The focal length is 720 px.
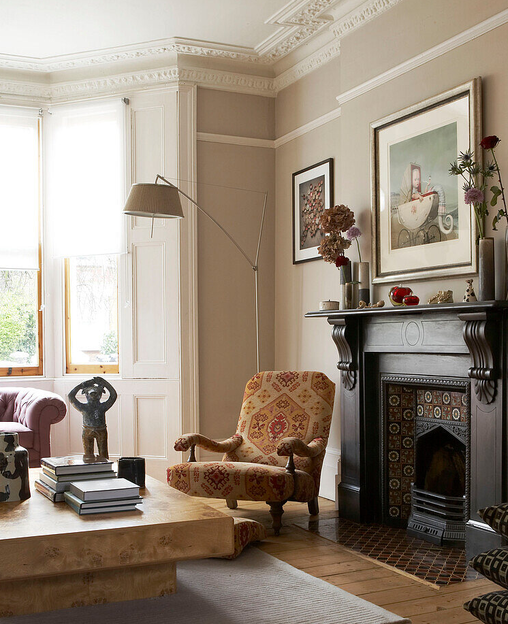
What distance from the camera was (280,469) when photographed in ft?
13.5

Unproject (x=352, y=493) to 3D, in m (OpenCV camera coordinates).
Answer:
(0.60, 1.10, 4.38)

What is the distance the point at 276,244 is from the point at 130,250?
118 centimetres

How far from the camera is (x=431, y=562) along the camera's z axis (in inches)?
138

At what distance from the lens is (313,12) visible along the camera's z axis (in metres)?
4.80

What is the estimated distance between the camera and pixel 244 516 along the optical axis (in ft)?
14.3

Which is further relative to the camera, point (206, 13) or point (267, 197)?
point (267, 197)

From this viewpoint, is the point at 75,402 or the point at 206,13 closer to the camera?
the point at 75,402

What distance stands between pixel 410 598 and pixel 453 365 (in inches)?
47.9

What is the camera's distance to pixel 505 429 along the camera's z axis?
10.9ft

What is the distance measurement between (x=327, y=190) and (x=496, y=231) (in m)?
1.86

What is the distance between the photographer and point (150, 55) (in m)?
5.65

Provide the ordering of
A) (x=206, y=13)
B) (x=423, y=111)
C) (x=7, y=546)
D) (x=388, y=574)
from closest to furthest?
(x=7, y=546) < (x=388, y=574) < (x=423, y=111) < (x=206, y=13)

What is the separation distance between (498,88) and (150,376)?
3349 millimetres

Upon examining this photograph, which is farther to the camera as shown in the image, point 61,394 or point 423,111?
point 61,394

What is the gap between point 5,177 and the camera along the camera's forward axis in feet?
19.4

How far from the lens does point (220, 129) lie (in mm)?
5827

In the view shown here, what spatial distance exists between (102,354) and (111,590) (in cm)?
336

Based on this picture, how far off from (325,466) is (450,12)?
9.89 feet

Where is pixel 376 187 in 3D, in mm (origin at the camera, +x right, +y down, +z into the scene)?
(742, -752, 4351)

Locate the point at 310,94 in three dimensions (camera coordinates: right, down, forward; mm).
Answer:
(429, -1644, 5447)

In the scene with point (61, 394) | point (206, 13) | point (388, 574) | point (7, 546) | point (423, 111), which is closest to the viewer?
point (7, 546)

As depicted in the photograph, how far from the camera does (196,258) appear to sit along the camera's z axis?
5.67 m
